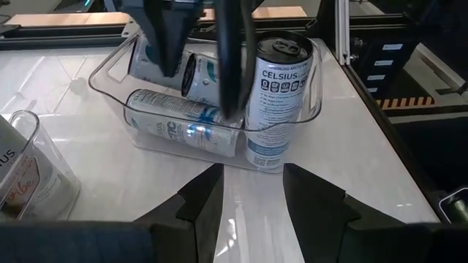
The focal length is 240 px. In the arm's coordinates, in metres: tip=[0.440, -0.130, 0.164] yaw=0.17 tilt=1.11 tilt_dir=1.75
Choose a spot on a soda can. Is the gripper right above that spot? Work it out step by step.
Soda can: at (200, 90)
Where the gripper would land: below the picture
Error right in the picture: about -0.053 m
Error up in the picture: about 0.168 m
Picture right, in the arm's axes = (cos(yaw), sin(yaw)) = (cos(0.17), sin(0.17)) = (0.986, 0.169)
Picture up, in the arm's axes = (-sin(yaw), cos(yaw)) = (-0.169, 0.986)
Move = error right * picture right + error up * picture up = -0.053 * (0.986, 0.169) + 0.168 * (-0.169, 0.986) = (-0.081, 0.157) m
Target = tip + move = (0.440, -0.130) + (-0.081, 0.157) = (0.359, 0.027) m
Distance to move = sqrt((-0.081)^2 + 0.157^2) = 0.177 m
Lined up (within 0.02 m)? 0.177 >= 0.02, so no
